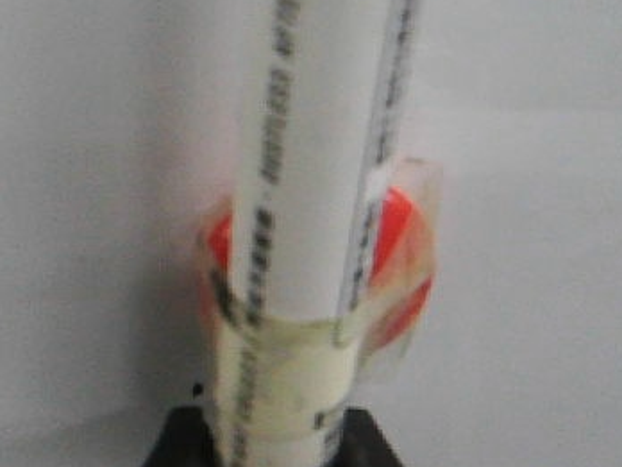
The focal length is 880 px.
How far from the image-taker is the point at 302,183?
0.08m

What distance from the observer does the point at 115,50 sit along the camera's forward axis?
9.6 cm

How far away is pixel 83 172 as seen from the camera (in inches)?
4.06

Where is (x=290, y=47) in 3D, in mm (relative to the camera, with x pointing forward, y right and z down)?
(75, -2, -16)

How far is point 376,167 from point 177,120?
1.16 inches

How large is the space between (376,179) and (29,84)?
40mm

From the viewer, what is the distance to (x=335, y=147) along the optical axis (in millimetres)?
80

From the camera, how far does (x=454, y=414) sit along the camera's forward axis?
14.1 centimetres

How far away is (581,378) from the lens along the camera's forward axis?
14.2 centimetres

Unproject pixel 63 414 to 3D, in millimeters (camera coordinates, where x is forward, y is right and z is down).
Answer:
(124, -35, 25)

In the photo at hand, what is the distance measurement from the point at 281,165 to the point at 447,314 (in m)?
0.06

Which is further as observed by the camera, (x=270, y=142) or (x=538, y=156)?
(x=538, y=156)

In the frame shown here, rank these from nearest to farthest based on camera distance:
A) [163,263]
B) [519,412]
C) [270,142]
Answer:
[270,142] → [163,263] → [519,412]

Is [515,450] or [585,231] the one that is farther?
[515,450]

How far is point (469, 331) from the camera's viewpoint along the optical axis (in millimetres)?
131

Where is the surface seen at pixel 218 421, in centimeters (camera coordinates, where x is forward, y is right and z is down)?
(10.4, -1.1, 2.2)

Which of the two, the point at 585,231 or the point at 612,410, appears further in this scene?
the point at 612,410

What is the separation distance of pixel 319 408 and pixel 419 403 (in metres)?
0.04

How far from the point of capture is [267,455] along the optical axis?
0.10 metres

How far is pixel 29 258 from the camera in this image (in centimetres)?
10.8

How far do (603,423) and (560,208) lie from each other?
0.154 ft

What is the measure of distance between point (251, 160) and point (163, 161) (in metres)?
0.02

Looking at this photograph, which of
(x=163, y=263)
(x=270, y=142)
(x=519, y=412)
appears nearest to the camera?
(x=270, y=142)
